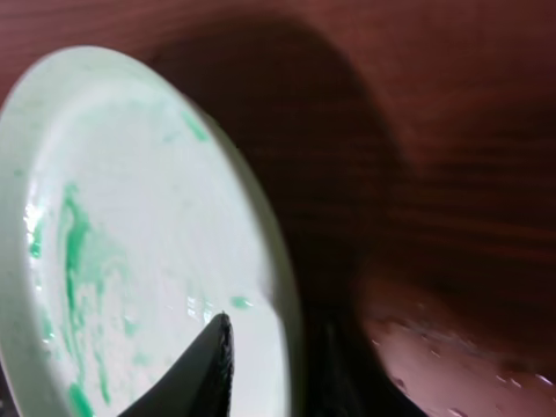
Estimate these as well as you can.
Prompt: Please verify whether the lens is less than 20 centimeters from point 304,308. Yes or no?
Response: yes

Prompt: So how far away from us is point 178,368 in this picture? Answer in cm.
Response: approx. 6.6 centimeters

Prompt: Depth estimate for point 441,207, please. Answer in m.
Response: approx. 0.117 meters

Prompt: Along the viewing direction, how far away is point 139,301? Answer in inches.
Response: approx. 5.9 inches

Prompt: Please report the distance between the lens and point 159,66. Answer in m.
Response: approx. 0.181 meters

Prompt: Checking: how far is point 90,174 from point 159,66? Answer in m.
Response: approx. 0.063 meters

